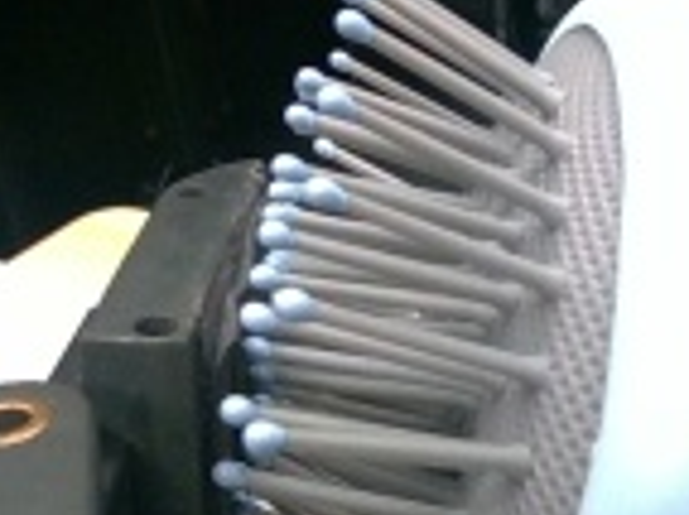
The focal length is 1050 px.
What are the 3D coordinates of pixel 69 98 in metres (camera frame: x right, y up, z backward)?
(-0.382, 0.224, -1.477)

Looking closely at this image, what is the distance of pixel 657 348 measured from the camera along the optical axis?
7.1cm

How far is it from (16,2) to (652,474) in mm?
1431

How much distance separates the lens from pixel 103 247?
0.564m

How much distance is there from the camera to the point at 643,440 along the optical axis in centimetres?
7.0

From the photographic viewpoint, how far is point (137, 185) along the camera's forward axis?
161.3cm

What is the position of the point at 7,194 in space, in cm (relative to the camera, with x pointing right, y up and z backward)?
(-45.5, 8.6, -144.0)

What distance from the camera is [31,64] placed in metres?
1.421

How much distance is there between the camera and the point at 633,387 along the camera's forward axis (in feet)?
0.233

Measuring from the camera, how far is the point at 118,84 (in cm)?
154.4

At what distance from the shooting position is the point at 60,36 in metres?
1.443

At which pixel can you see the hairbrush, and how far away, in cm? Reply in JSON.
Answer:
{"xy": [652, 368], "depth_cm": 7.0}
